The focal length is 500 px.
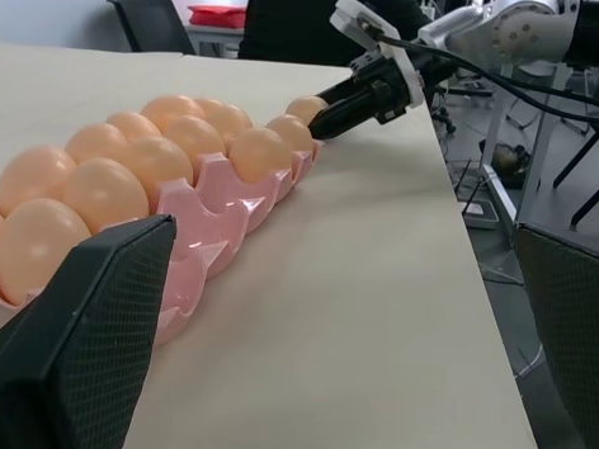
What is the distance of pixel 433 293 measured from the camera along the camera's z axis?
0.26 meters

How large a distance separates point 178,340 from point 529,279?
16.5cm

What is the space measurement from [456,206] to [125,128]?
0.23 metres

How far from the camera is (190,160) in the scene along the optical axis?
0.911 ft

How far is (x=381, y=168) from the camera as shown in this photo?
1.347ft

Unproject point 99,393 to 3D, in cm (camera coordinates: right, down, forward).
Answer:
(-2.7, 2.3, 6.8)

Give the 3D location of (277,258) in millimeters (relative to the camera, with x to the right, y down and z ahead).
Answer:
(-13, 19, 287)

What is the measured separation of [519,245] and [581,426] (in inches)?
1.42

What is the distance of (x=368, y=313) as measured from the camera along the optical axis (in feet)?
0.81

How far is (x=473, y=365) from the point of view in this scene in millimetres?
217

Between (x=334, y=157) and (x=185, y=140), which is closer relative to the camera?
(x=185, y=140)

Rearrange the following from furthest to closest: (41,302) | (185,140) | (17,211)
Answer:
(185,140), (17,211), (41,302)

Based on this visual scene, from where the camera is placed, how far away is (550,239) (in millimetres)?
89

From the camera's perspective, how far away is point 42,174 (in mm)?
240

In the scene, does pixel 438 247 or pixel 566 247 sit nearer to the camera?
pixel 566 247

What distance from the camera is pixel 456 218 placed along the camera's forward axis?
13.34 inches

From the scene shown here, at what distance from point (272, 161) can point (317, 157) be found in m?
0.13

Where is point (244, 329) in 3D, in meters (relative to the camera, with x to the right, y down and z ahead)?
(-0.025, 0.048, 0.232)

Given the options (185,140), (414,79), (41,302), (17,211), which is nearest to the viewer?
(41,302)

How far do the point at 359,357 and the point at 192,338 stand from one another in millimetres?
75

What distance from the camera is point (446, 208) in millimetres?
352

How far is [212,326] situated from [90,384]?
0.17 m

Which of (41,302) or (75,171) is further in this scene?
(75,171)
